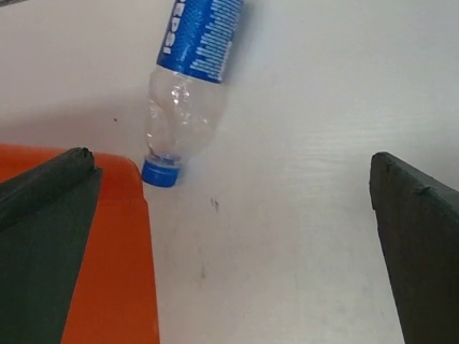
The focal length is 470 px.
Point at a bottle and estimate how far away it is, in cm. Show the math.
Pixel: (187, 95)
Endpoints: (165, 36), (229, 53)
Size in pixels = sqrt((229 - 165)**2 + (53 - 36)**2) = 66 px
Actual size ~ 5.2 cm
Distance = focal length * actual size / size in pixels = 470 * 5.2 / 66 = 37.0 cm
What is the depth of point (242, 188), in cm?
38.8
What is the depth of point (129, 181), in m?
0.405
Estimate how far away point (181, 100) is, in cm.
37.2
